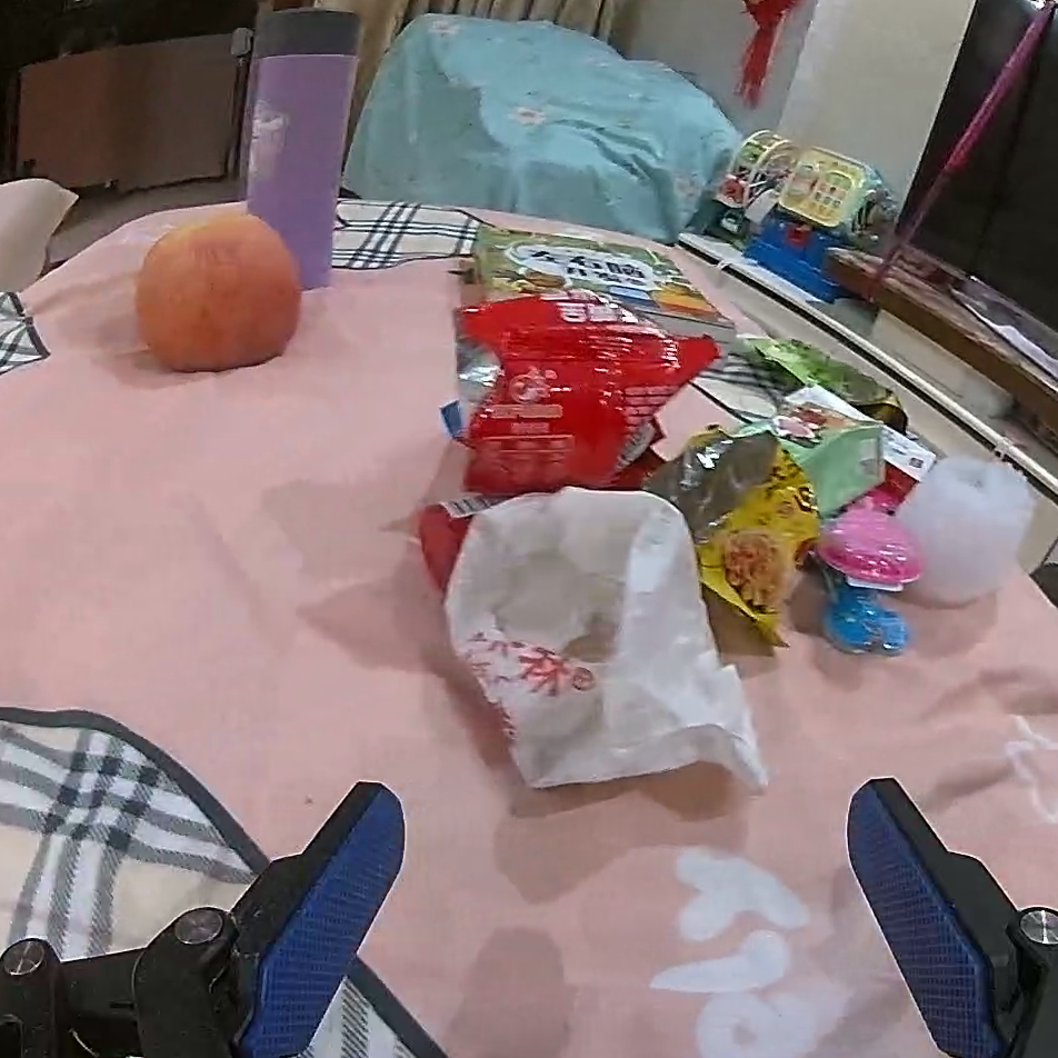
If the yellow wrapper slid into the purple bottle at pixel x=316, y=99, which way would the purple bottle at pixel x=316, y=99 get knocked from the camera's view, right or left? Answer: left
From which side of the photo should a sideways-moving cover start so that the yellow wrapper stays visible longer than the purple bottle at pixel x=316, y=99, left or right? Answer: left
